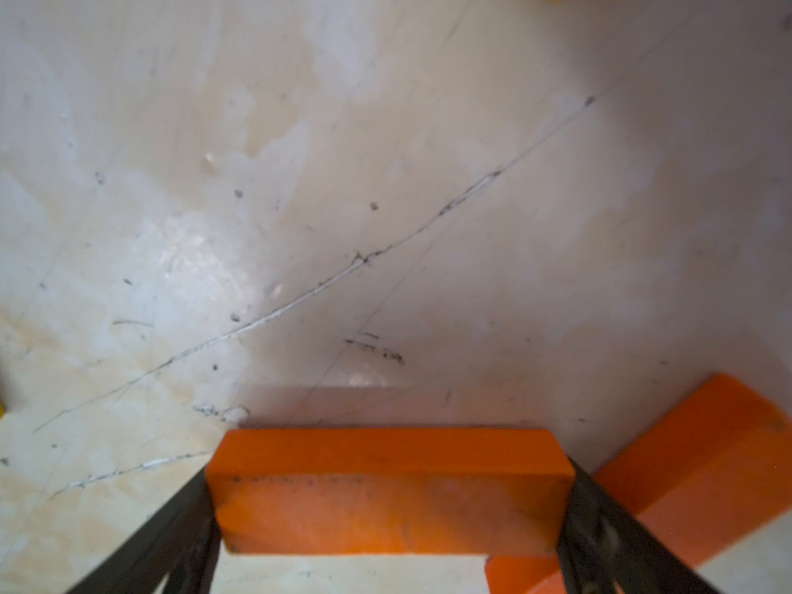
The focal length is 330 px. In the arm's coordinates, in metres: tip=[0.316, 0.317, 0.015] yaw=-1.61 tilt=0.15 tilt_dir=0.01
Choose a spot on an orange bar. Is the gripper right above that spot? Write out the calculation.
Orange bar: pixel (390, 494)
Where the gripper would land: (374, 484)
Gap right in the image ≈ 0.004 m
Gap up in the image ≈ 0.009 m, after correcting for the viewing angle (in raw pixels, the point is below the landing spot)
Image right, in the arm's axes = (cos(yaw), sin(yaw)) = (cos(-1.61), sin(-1.61)) = (-0.039, -0.999)
Image up, in the arm's axes = (-sin(yaw), cos(yaw)) = (0.999, -0.039)
Move = gap right * image right + gap up * image up = 0.004 * (-0.039, -0.999) + 0.009 * (0.999, -0.039) = (0.009, -0.004) m
Target = tip + move = (0.316, 0.317) + (0.009, -0.004) = (0.325, 0.313) m
Distance to move = sqrt(0.009^2 + (-0.004)^2) = 0.010 m
Lined up (within 0.02 m)? 0.010 < 0.02, so yes
